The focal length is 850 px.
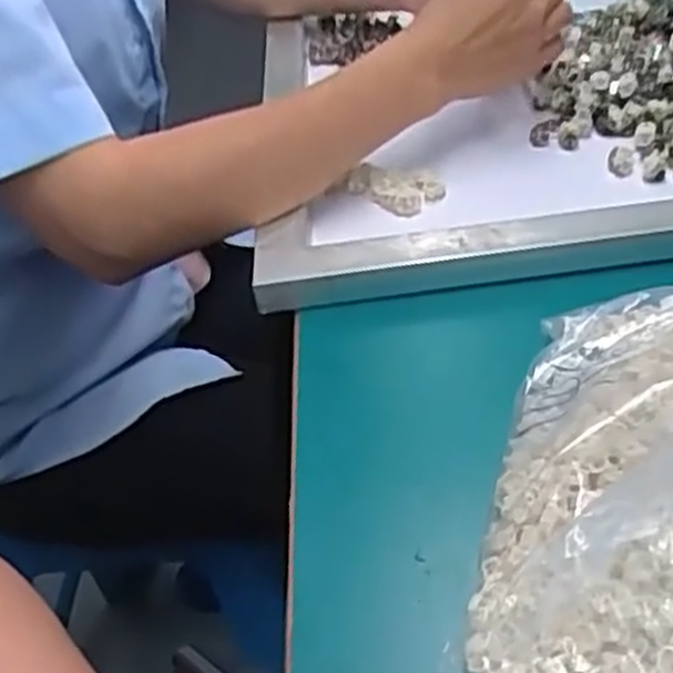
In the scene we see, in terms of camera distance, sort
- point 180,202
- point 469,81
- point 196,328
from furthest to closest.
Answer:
1. point 196,328
2. point 469,81
3. point 180,202

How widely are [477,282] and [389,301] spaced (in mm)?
50

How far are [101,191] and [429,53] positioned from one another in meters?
0.218

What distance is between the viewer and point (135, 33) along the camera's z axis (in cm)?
66.9

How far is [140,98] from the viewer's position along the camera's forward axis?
0.682 metres

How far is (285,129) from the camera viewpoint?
51.2cm

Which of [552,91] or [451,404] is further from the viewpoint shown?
[552,91]

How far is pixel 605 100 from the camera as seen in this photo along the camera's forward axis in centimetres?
59.9

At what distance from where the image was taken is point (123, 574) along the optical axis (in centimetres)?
69.4

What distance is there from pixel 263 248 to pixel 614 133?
0.259 m

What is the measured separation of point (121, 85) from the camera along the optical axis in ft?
2.184

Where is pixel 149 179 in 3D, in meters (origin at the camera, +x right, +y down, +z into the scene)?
(-0.097, -0.079, 0.488)

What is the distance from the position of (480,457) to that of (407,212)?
161 millimetres

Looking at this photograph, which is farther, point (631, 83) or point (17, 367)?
point (17, 367)

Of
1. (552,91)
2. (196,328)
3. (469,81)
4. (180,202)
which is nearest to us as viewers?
(180,202)

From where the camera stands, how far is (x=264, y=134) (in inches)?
19.94

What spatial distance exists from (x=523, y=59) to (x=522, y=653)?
1.416 feet

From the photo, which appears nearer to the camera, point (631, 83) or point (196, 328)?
point (631, 83)

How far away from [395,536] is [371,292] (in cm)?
15.9

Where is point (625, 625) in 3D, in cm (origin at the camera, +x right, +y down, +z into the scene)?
(9.9, 9.9, 27.2)

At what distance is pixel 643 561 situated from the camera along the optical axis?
0.291 m

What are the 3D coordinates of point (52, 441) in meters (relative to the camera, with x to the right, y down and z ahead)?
(-0.214, 0.084, 0.664)

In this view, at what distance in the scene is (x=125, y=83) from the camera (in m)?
0.667
